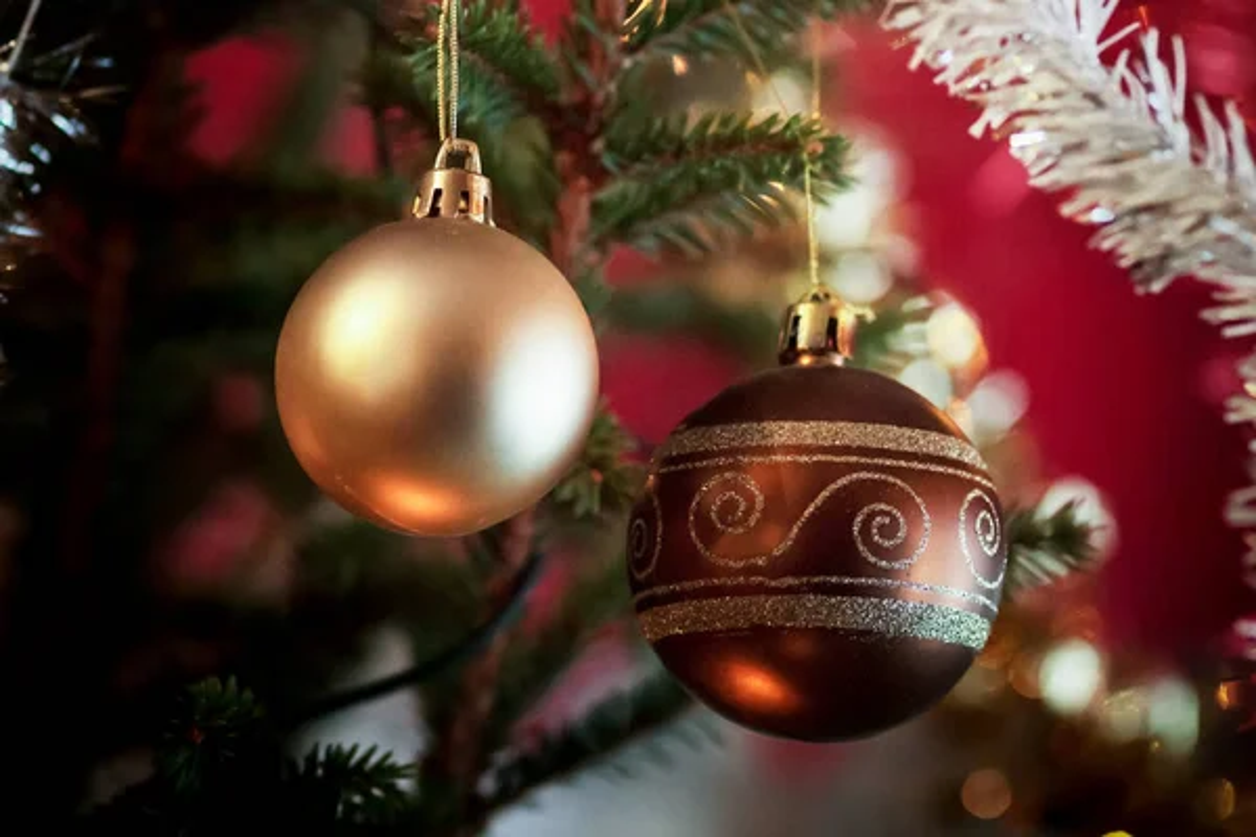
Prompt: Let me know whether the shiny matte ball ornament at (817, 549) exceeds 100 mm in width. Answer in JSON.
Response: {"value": false}

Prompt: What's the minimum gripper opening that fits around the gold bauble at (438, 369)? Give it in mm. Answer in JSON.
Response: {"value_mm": 49}

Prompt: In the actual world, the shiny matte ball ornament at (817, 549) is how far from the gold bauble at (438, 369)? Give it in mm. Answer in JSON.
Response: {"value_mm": 67}

